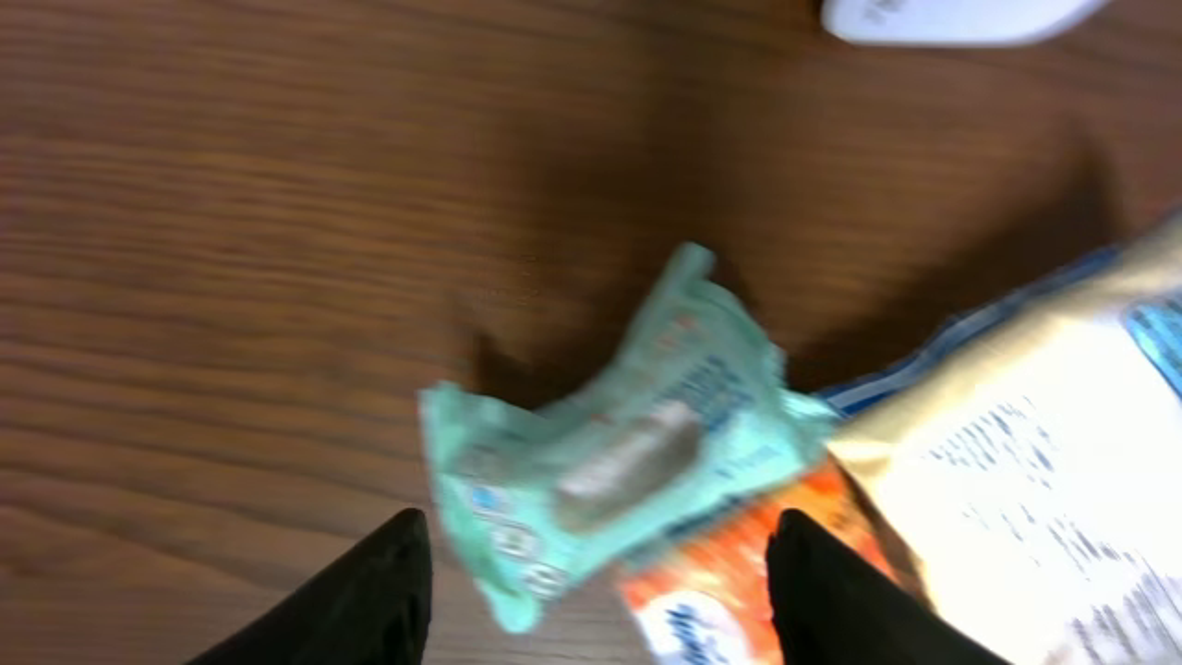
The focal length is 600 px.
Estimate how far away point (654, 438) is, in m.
0.158
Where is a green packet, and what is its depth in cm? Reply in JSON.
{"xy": [564, 479], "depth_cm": 16.3}
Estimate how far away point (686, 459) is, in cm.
15.8
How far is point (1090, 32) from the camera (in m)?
0.220
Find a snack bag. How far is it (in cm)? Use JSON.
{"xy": [695, 593], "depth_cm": 17.0}
